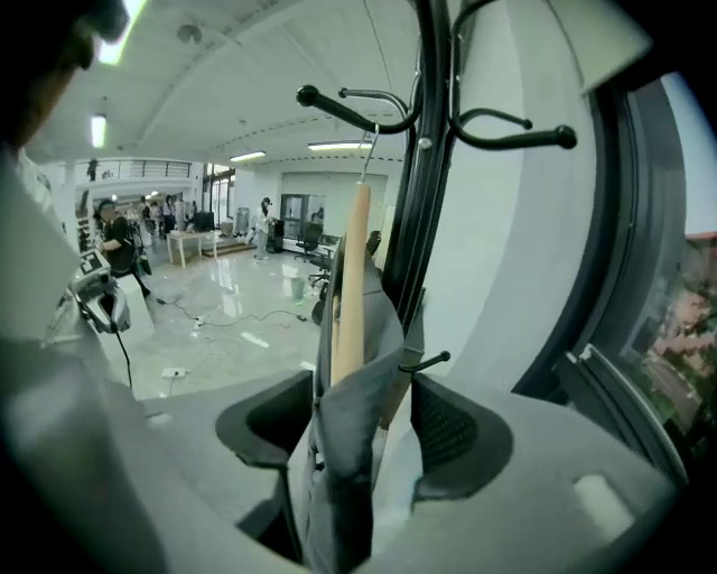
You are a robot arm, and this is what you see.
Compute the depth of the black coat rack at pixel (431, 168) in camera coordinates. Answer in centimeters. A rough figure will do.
13 centimeters
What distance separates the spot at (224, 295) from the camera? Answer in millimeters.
2145 millimeters
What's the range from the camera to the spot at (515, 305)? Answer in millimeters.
258 millimeters
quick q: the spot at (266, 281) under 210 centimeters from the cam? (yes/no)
No
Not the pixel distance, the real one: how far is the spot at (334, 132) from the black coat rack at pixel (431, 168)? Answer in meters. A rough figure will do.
3.44 meters
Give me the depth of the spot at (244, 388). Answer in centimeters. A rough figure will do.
5 centimeters
